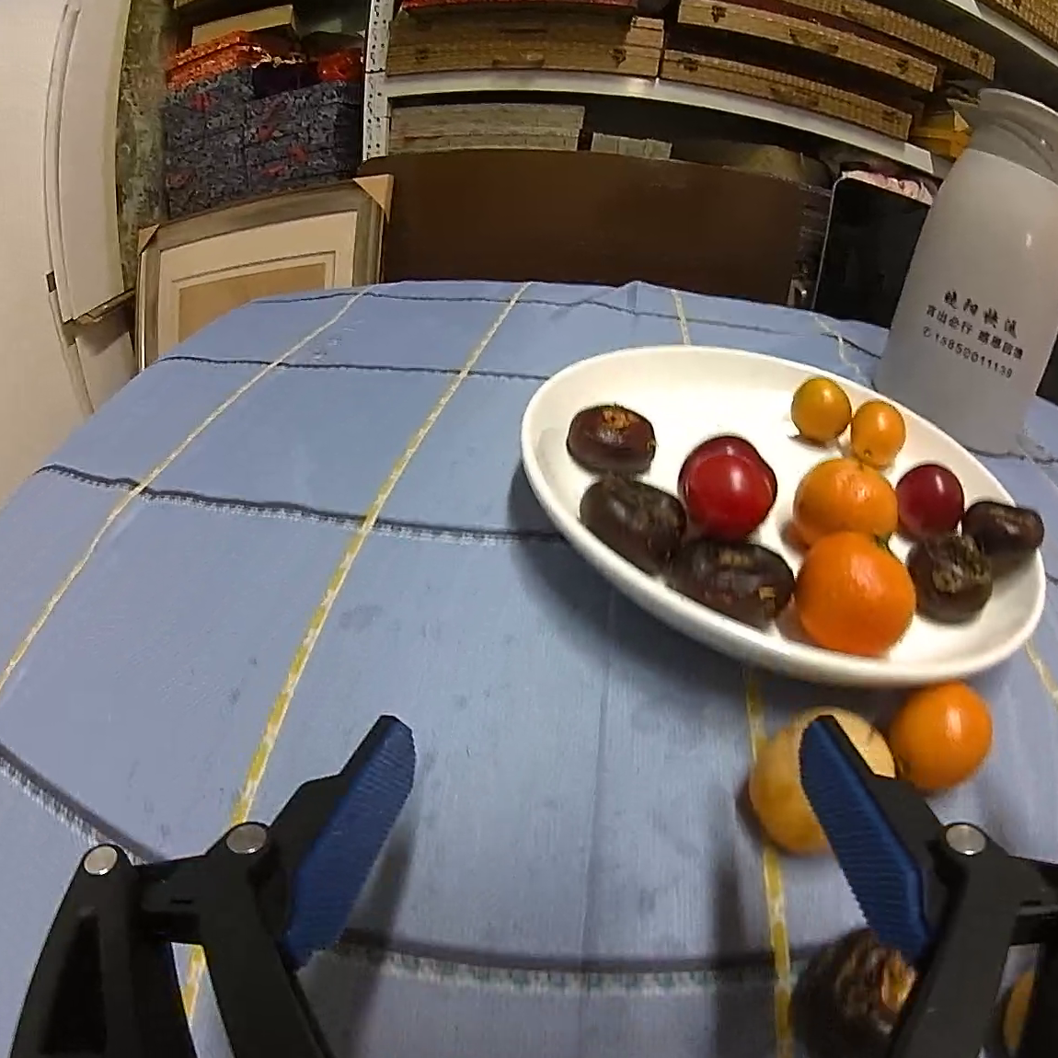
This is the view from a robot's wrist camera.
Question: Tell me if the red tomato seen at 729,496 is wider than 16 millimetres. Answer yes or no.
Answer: Yes

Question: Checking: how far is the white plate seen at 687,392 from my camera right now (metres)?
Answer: 0.326

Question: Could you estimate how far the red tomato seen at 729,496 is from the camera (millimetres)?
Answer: 191

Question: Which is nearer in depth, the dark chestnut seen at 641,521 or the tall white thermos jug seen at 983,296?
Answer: dark chestnut

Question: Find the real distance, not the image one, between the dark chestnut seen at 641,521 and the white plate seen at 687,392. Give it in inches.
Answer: 6.4

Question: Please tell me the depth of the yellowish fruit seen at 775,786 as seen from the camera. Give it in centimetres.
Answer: 14.1

